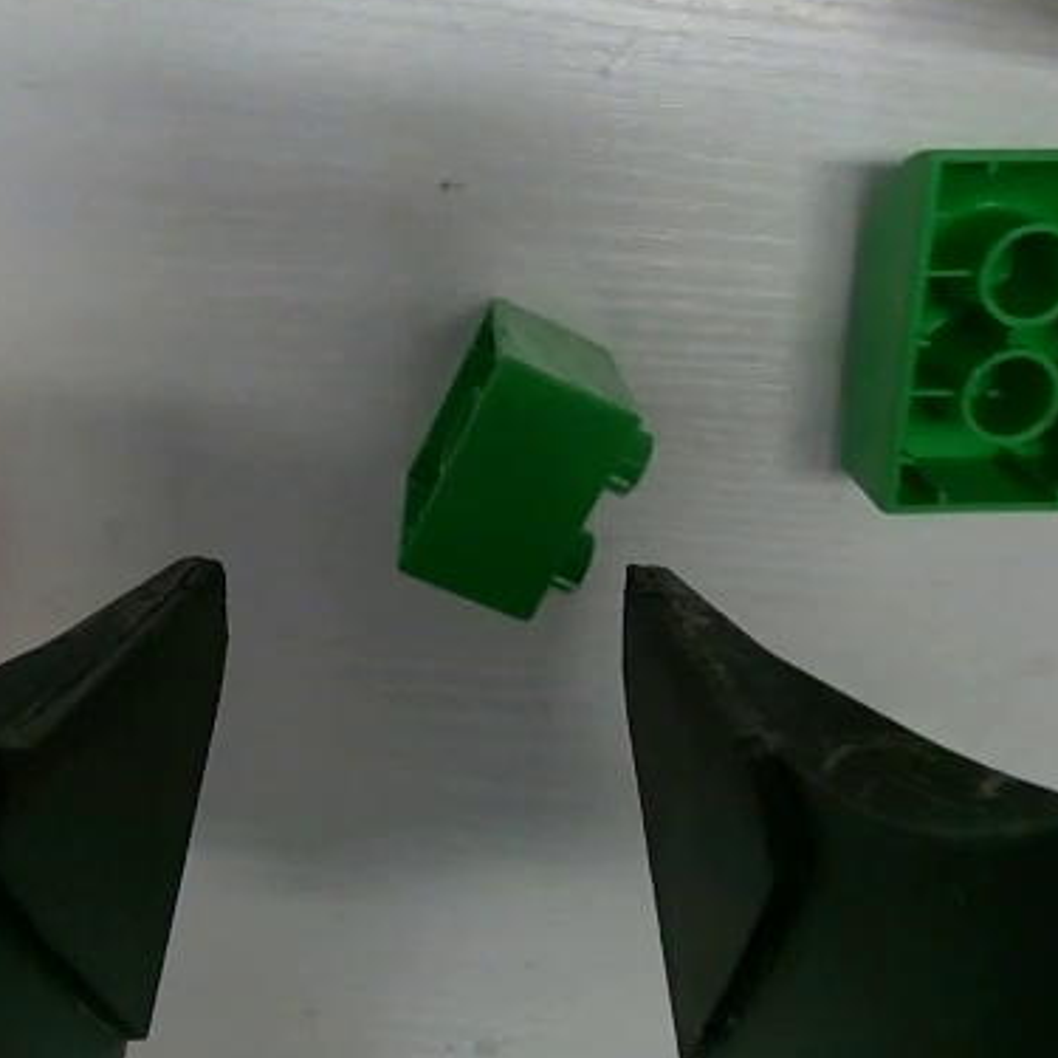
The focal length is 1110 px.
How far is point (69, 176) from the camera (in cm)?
15.5
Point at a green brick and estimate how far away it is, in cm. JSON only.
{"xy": [1008, 272], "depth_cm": 14.3}
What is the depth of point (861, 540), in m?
0.175
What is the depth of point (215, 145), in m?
0.153
